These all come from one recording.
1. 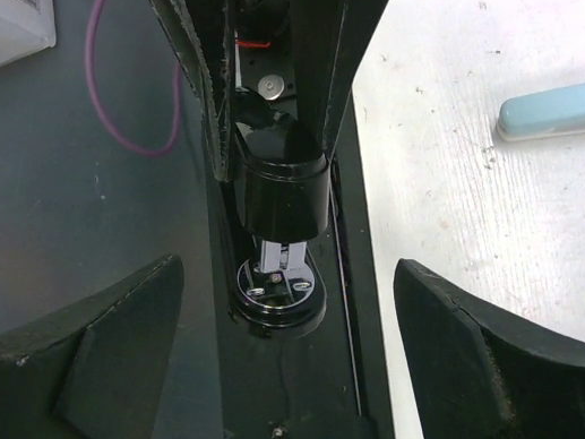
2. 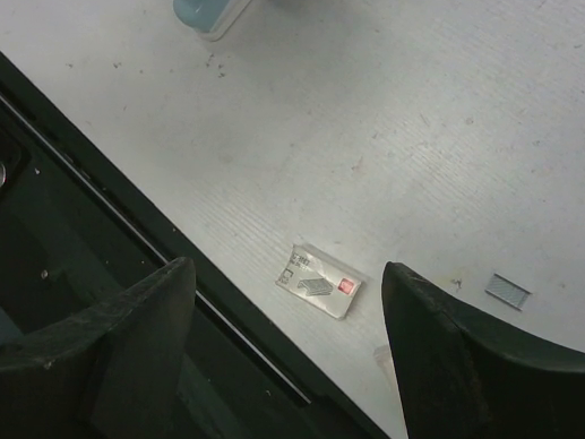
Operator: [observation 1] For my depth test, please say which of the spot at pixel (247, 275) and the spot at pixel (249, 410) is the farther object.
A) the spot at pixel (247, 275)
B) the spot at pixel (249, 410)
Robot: B
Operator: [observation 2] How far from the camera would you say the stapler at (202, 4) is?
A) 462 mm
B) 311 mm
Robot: B
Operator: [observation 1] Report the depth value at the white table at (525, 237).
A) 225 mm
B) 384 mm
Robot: B
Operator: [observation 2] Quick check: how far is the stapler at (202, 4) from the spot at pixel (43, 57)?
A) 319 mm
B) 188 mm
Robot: B
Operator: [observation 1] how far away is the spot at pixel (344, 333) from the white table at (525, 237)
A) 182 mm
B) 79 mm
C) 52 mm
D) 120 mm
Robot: A
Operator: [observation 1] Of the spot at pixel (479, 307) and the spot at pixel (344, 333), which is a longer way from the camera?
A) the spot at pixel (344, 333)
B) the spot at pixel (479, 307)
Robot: A
